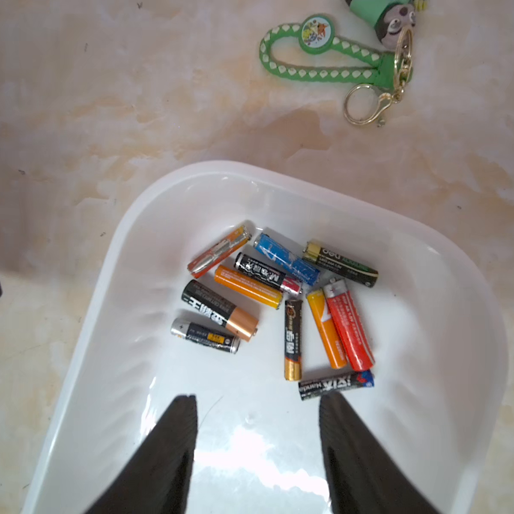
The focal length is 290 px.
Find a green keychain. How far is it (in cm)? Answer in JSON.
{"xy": [384, 76], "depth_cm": 17.4}
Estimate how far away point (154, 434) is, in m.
0.077
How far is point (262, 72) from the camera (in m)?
0.192
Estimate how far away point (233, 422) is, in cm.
18.2
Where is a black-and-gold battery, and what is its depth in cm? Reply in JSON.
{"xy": [293, 304], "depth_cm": 17.7}
